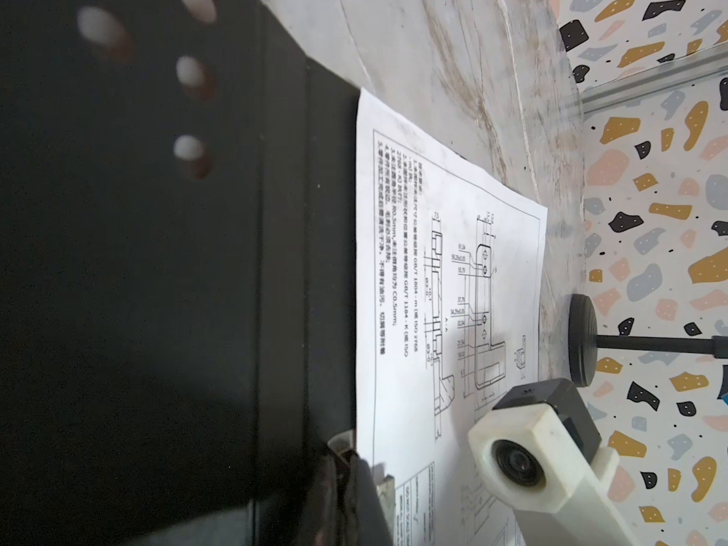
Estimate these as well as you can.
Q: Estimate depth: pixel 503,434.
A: 13.5 cm
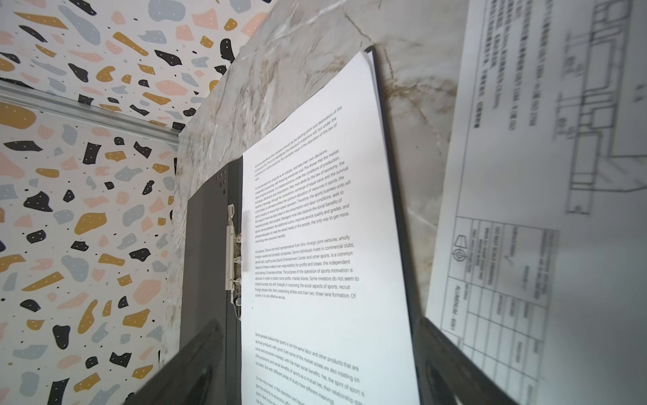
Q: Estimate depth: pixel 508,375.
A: 10.0 cm
